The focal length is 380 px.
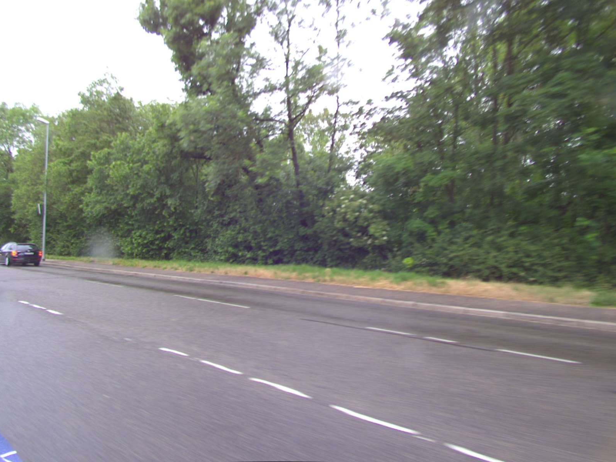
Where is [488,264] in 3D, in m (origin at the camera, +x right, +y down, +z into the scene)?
(5.81, 1.04, 12.84)

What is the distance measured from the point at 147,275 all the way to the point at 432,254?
516 inches

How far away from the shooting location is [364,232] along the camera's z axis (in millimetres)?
15830

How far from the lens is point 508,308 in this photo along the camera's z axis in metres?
9.21

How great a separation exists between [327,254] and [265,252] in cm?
336

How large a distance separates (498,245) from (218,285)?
966 centimetres

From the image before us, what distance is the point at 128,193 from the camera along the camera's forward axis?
21948 mm

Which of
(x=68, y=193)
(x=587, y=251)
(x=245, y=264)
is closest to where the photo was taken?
(x=587, y=251)

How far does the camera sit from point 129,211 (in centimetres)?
2442

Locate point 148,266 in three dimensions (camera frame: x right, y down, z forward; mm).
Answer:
(-9213, 1998, 21554)

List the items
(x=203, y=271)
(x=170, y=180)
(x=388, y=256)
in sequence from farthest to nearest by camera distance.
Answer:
1. (x=170, y=180)
2. (x=203, y=271)
3. (x=388, y=256)

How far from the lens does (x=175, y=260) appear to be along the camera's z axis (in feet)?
75.5

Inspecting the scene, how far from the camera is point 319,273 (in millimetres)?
14750

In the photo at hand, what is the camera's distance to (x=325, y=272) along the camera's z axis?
14665 mm

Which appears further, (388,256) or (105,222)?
(105,222)

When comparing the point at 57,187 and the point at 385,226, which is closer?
the point at 385,226

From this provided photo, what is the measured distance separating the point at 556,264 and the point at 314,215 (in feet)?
28.4

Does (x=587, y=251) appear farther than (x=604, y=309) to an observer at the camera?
Yes

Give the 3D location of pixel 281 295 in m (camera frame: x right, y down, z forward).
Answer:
(-0.83, 1.94, 11.82)

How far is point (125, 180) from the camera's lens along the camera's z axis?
22.2 metres

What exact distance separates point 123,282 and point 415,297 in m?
11.2

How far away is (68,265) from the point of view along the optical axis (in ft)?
86.8

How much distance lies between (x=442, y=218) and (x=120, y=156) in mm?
21705
